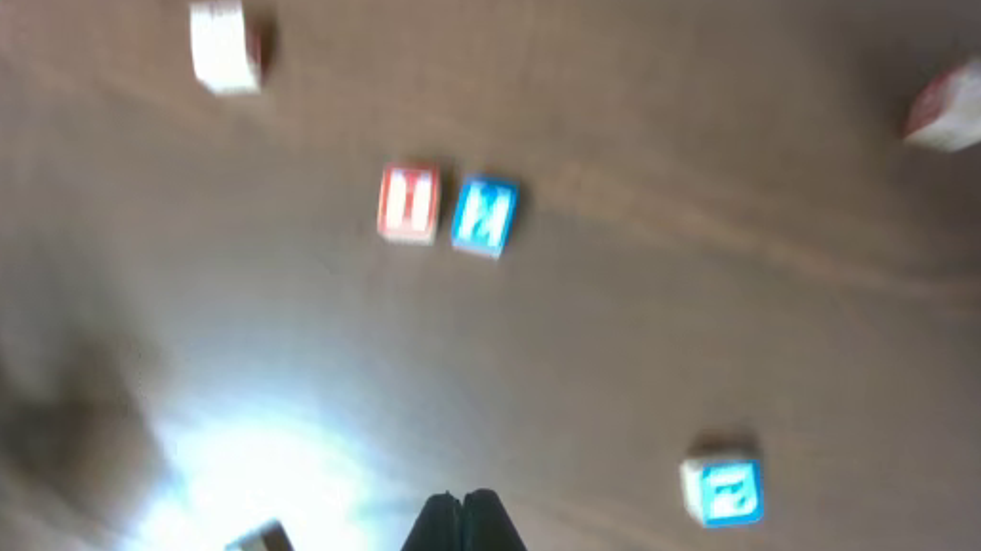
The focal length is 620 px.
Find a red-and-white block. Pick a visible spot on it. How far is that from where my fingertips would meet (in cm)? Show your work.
Where the fingertips would meet: at (452, 538), depth ≈ 9.5 cm
Red-and-white block: at (410, 193), depth ≈ 34.2 cm
Ahead = object depth - fingertip depth = 34.2 - 9.5 = 24.7 cm
Right of the fingertips ≈ -2.3 cm
Down from the fingertips ≈ -10.0 cm
Distance = √(ahead² + right² + down²) = √(24.7² + (-2.3)² + (-10.0)²) = 26.7 cm
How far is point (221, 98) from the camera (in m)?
0.381
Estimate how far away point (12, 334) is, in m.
0.382
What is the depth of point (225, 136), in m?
0.380
